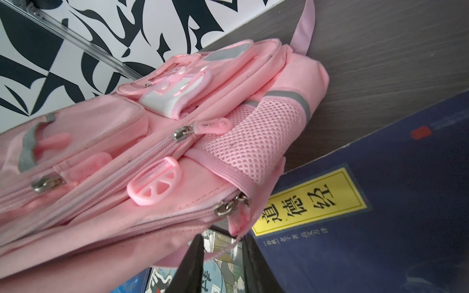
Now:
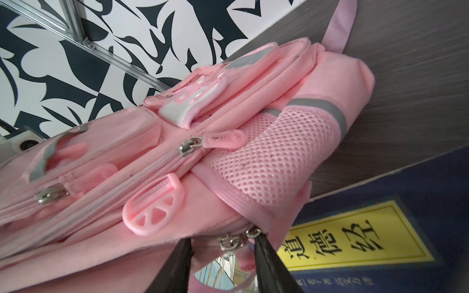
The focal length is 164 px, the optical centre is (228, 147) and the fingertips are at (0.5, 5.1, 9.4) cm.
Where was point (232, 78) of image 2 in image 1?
[214, 72]
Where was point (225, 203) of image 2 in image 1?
[217, 175]
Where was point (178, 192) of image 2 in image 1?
[177, 169]
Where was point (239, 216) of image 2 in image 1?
[229, 184]
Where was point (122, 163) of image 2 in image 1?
[115, 152]
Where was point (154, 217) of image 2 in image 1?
[158, 189]
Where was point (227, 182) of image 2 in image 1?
[218, 159]
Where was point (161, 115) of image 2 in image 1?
[144, 105]
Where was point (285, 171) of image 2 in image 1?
[265, 146]
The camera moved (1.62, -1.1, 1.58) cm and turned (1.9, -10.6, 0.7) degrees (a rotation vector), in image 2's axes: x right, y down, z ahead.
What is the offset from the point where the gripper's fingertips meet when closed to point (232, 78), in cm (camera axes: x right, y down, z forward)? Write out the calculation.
In image 1: (214, 72)
Lens distortion: small, but non-square pixels can throw off triangulation
Depth ≈ 16.7 cm
Right of the camera ≈ 0.5 cm
Down from the camera ≈ -6.6 cm
From the fingertips = (right, down, depth) − fingertips = (0.5, -6.6, 16.7) − (0.5, 5.1, 9.4) = (0.0, -11.7, 7.3) cm
If I closed now, would that point be between the fingertips? no
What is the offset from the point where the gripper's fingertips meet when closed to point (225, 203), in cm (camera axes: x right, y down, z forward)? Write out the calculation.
In image 1: (217, 175)
Lens distortion: small
With the camera's turn undone = (217, 175) rotated by (-1.9, 10.6, -0.7) degrees = (248, 181)
Shift in x = 248 − 225 = 23 px
Pixels from centre = 248 − 228 = 20 px
Depth = (focal length × move right − pixels from centre × move ahead) / shift = (164 × 1.62 − 20 × 1.58) / 23 = (265.68 − 31.6) / 23 = 234.08 / 23 = 10.2 cm
Right of the camera ≈ -0.2 cm
Down from the camera ≈ 3.3 cm
From the fingertips = (right, down, depth) − fingertips = (-0.2, 3.3, 10.2) − (0.5, 5.1, 9.4) = (-0.7, -1.8, 0.8) cm
If I closed now, would that point be between the fingertips? maybe
